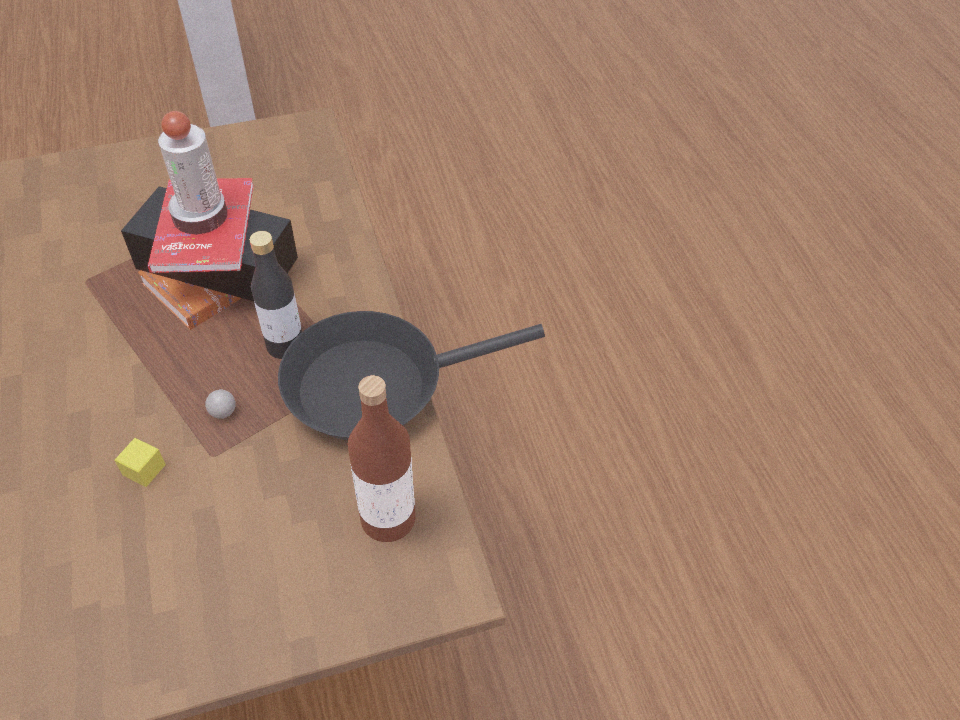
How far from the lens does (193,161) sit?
1.311 m

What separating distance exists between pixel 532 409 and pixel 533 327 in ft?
3.147

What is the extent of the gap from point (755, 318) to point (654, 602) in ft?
3.030

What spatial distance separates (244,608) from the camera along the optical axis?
1167 mm

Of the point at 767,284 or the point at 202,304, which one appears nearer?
the point at 202,304

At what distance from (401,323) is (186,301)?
13.89 inches

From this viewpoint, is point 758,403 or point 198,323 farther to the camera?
point 758,403

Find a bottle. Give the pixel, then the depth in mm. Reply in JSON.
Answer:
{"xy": [381, 467], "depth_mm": 1084}

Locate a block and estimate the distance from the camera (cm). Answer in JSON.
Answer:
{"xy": [140, 462], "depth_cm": 125.1}

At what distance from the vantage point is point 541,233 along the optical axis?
8.947 feet

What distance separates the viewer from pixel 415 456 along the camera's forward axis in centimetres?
131.6

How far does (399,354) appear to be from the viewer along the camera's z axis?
1428 millimetres

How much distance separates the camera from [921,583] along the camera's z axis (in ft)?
6.689

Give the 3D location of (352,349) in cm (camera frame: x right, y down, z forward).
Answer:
(-20.2, -1.7, 143.3)

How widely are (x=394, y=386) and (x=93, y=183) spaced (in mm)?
746

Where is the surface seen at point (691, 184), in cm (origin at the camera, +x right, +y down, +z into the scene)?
(67.3, -55.8, 288.1)

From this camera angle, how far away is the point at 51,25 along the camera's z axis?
337.7 cm

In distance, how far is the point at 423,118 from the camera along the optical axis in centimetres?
306.8

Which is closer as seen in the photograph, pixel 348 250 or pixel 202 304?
pixel 202 304
